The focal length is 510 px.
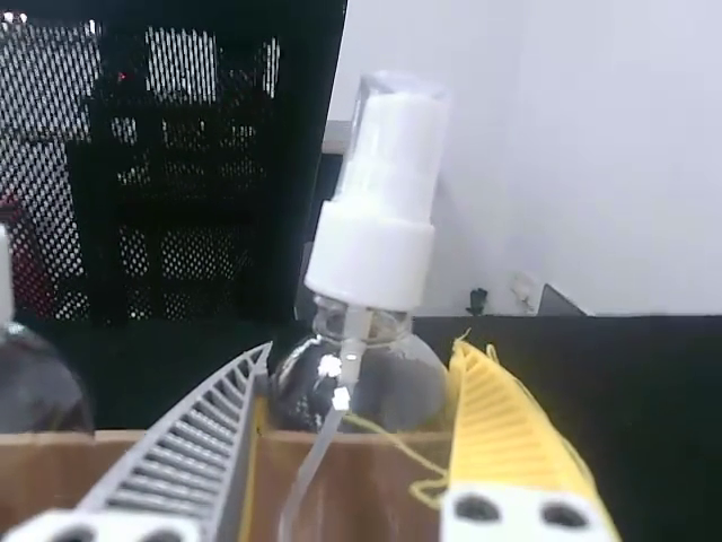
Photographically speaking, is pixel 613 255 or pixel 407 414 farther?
pixel 613 255

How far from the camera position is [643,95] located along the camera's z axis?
986mm

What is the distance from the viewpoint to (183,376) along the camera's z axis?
281mm

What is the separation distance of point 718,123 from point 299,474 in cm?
97.7

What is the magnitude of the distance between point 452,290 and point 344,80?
28.21 inches

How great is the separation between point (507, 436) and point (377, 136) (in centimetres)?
5.9

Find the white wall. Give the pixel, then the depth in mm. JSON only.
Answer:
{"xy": [588, 146], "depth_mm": 1158}

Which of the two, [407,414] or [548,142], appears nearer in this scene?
[407,414]

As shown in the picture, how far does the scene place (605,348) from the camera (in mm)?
335

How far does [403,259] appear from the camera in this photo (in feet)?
0.317

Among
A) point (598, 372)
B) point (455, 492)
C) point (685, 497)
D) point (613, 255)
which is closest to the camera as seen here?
point (455, 492)

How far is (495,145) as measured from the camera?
1472mm

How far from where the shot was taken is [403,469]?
9.9 cm

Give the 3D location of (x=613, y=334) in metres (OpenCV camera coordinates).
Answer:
(0.182, 0.047, 0.352)

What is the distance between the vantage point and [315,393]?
0.102m

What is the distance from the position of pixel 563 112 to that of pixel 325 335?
131.7cm

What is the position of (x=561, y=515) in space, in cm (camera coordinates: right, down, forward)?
(3.1, 3.6, 7.4)

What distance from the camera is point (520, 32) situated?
54.02 inches
